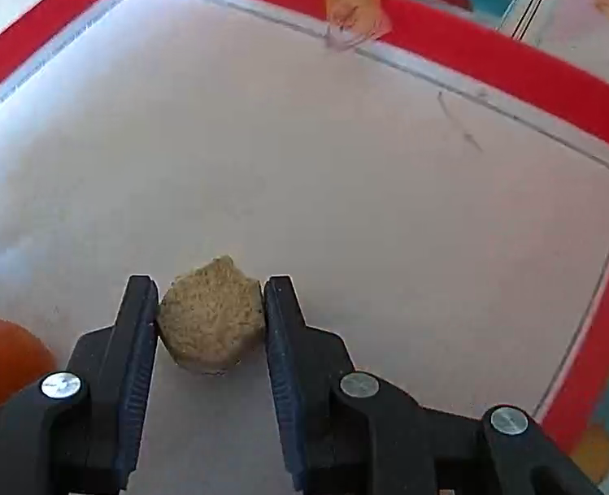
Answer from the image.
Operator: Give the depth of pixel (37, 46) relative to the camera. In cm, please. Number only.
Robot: 20.4
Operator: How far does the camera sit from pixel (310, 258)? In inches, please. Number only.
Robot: 5.7
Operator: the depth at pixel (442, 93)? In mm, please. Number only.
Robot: 166
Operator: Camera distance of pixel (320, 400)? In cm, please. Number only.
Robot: 8.1
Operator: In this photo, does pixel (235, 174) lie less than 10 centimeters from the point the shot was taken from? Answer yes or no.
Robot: no
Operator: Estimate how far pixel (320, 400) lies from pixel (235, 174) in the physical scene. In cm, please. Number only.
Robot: 9.7
